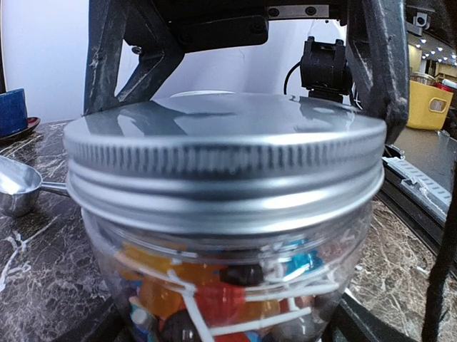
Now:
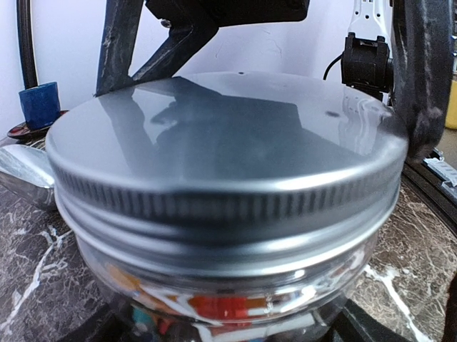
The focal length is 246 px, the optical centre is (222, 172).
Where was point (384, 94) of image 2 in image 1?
[344, 96]
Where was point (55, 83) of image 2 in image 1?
[22, 90]
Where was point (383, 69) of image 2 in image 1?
[341, 71]
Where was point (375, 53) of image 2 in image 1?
[333, 56]
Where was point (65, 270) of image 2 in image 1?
[28, 273]
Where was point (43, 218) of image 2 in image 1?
[9, 224]
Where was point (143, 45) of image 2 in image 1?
hidden
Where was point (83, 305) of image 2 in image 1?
[45, 305]
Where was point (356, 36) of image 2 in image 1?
[315, 40]
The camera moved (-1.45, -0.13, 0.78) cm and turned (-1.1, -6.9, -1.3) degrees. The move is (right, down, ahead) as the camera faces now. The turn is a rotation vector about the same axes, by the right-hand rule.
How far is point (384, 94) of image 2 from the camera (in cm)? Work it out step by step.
In image 1: (344, 96)
Lens distortion: too large to triangulate
Depth by eye ≈ 30.8 cm
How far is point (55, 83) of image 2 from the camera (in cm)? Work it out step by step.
In image 1: (22, 90)
Lens distortion: too large to triangulate
Depth by eye ≈ 40.2 cm
